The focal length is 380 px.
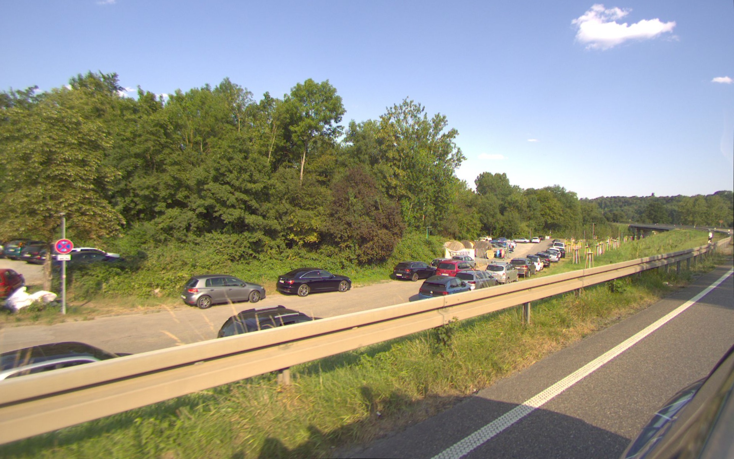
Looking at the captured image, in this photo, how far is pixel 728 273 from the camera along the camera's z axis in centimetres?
1224

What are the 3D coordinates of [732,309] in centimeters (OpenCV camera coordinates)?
(673, 147, 690)

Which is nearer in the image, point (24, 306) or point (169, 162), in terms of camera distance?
point (24, 306)

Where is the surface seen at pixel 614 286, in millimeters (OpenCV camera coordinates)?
(5461, 1280, 8207)

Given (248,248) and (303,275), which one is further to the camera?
(248,248)

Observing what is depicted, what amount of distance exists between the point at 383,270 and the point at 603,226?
42.5 m

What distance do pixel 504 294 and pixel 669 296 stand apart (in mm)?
15586

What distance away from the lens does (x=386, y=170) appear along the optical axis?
126 feet

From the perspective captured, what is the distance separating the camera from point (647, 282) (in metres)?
9.19

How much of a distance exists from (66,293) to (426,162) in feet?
126

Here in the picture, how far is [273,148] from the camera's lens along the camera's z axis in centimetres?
4415

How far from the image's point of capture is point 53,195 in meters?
16.2

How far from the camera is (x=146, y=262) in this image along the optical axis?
21395mm

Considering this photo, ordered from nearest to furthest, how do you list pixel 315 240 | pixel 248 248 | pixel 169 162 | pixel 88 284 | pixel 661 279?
pixel 661 279
pixel 88 284
pixel 248 248
pixel 169 162
pixel 315 240

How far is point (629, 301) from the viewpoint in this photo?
758cm

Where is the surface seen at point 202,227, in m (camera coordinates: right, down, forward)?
(-12.97, 0.15, 30.88)

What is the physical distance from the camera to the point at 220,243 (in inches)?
1116

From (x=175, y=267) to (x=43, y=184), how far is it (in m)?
7.61

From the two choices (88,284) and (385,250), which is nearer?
(88,284)

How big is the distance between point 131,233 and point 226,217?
9496 mm

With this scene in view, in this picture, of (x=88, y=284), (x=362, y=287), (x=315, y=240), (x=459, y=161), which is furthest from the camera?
(x=459, y=161)

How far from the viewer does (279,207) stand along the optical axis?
3197cm

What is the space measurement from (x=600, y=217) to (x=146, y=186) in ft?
175
